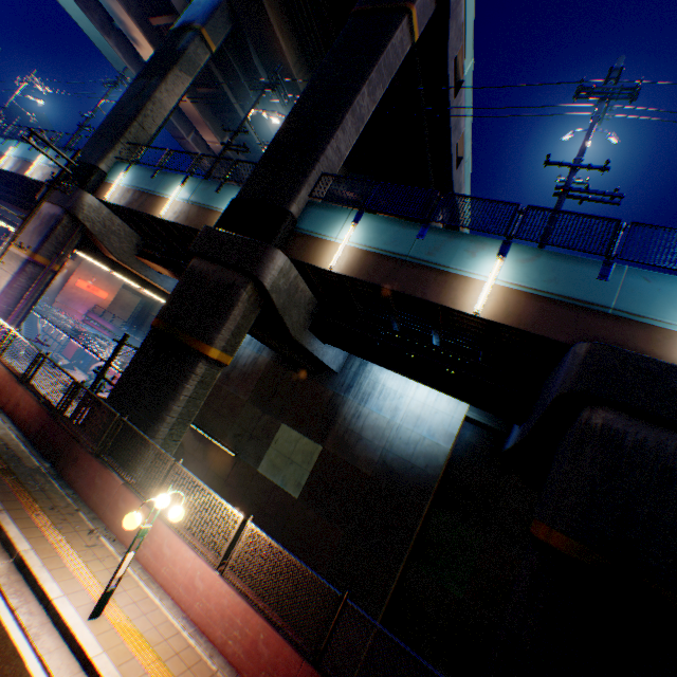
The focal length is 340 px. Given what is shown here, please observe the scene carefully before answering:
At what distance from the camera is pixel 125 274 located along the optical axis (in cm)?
2283

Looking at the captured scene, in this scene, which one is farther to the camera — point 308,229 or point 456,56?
point 456,56

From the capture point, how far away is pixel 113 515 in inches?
334

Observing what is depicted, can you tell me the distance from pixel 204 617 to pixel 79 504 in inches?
181

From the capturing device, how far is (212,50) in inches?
856

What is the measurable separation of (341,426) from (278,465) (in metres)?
4.26

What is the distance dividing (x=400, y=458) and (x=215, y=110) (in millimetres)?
35056

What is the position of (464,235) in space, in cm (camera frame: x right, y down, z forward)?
(397, -324, 1063)

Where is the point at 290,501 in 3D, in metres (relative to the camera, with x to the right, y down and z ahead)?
(-2.61, 8.85, 18.33)

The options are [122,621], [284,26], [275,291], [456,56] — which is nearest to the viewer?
[122,621]

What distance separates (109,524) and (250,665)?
4805 millimetres

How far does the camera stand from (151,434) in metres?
11.1

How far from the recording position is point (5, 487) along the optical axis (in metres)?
8.04

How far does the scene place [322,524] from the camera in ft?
57.1

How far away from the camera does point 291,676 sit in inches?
239

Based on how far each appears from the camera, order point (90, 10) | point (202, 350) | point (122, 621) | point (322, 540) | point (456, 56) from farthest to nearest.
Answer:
point (90, 10)
point (456, 56)
point (322, 540)
point (202, 350)
point (122, 621)

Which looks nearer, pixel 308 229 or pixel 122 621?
pixel 122 621

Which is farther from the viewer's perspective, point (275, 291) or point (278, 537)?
point (278, 537)

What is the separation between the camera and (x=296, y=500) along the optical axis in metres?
18.2

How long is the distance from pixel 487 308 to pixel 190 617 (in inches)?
401

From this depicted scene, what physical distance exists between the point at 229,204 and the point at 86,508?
11.3 metres

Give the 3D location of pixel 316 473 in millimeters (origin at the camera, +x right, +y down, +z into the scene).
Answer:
(-1179, 7334, 18406)

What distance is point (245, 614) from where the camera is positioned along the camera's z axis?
263 inches
